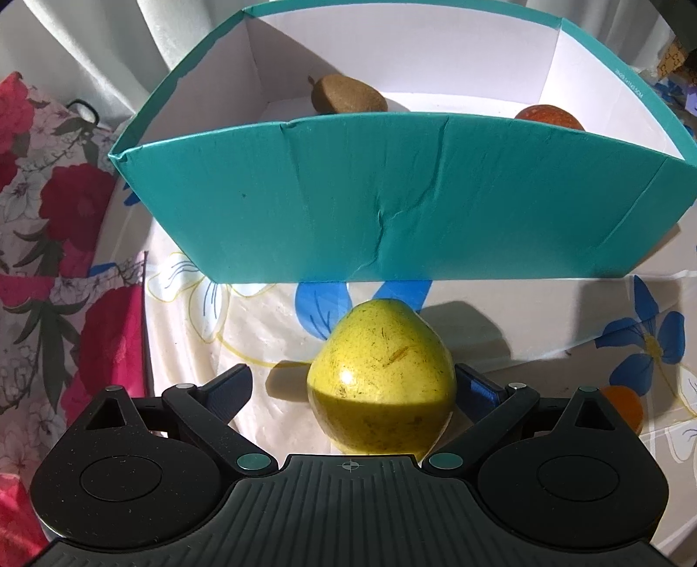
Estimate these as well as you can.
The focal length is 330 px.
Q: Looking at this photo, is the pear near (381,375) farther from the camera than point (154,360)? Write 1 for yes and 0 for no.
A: 0
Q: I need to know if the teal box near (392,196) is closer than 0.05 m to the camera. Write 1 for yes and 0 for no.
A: 0
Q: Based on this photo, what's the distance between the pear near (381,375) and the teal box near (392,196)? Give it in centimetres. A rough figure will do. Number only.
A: 7
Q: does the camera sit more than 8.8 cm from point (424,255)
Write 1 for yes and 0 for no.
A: 1
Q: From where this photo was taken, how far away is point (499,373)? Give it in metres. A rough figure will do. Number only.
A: 0.16
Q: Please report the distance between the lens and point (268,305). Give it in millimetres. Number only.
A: 185
